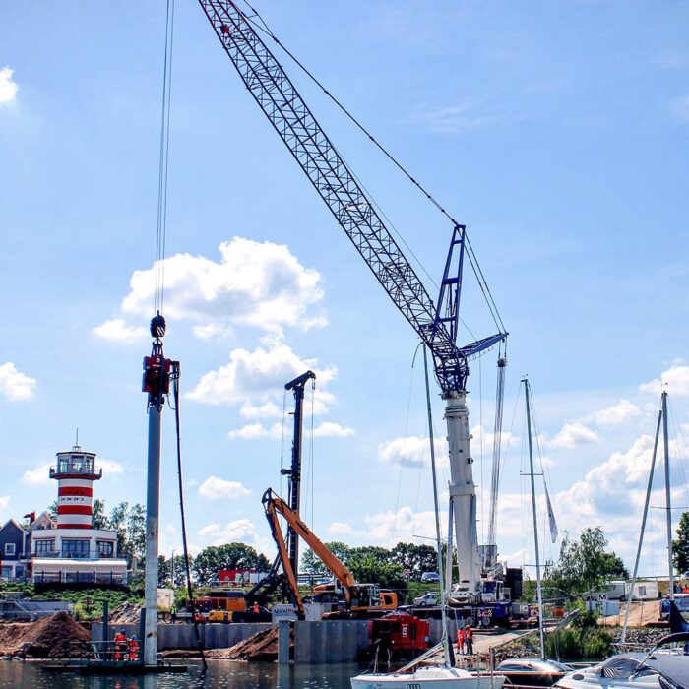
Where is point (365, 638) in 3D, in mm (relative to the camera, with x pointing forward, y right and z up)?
(70188, 1494, -20737)

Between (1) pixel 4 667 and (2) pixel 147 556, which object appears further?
(1) pixel 4 667

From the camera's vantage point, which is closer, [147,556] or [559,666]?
[559,666]

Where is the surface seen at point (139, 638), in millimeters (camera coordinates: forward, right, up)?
(64562, -13324, -19076)

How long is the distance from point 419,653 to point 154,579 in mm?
19752

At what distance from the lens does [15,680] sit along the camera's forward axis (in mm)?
62375

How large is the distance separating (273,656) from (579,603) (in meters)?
23.6

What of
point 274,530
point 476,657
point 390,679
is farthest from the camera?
point 274,530

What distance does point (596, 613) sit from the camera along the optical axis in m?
68.8

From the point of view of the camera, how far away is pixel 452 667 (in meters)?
44.9

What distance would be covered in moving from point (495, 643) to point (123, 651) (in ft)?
81.6

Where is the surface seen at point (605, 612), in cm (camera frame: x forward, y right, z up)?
(7694, 2022, -2075)

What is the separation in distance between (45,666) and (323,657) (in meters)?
20.5

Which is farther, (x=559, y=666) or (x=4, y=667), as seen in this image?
(x=4, y=667)

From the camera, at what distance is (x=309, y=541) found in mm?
79562

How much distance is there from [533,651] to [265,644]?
77.0 ft

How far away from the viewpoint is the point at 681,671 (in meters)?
36.1

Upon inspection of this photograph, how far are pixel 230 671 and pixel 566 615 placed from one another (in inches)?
893

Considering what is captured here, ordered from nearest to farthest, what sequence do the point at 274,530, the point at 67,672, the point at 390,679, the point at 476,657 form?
the point at 390,679
the point at 476,657
the point at 67,672
the point at 274,530

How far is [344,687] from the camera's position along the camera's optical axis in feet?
179

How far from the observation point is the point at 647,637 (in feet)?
204

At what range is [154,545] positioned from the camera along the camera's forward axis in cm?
5981

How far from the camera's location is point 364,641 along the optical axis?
230 feet
